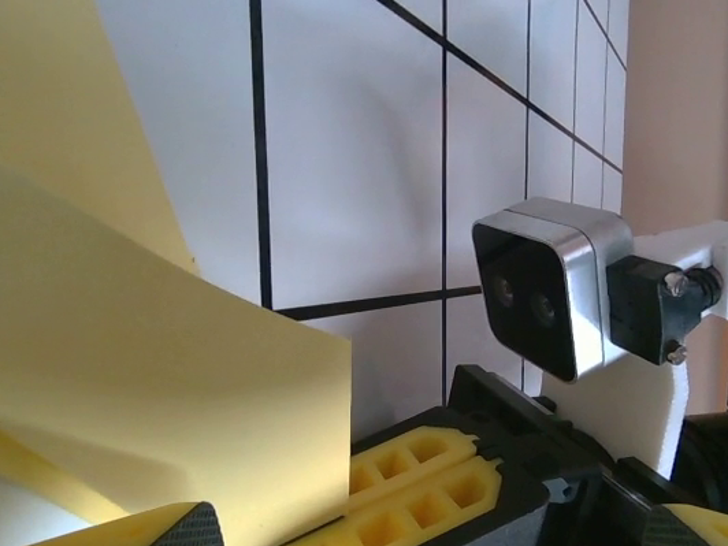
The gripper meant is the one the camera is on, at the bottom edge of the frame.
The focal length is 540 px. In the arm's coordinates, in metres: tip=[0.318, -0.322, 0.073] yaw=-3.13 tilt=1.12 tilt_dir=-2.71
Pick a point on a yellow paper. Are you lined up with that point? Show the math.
Yellow paper: at (167, 390)
Where the gripper would land if lowered vertically: (231, 480)
Offset right in the image ~ -0.013 m
Offset up in the image ~ 0.021 m
Image right, in the arm's axes = (cos(yaw), sin(yaw)) = (cos(-3.13), sin(-3.13)) = (-1.000, -0.012)
Image up, in the arm's axes = (-sin(yaw), cos(yaw)) = (0.012, -1.000)
Move = offset right * image right + offset up * image up = -0.013 * (-1.000, -0.012) + 0.021 * (0.012, -1.000) = (0.013, -0.021) m
Goal = tip + move = (0.318, -0.322) + (0.013, -0.021) = (0.331, -0.343) m
Length of the move = sqrt(0.013**2 + (-0.021)**2) = 0.025 m
Lined up (within 0.02 m)? 0.025 >= 0.02, so no
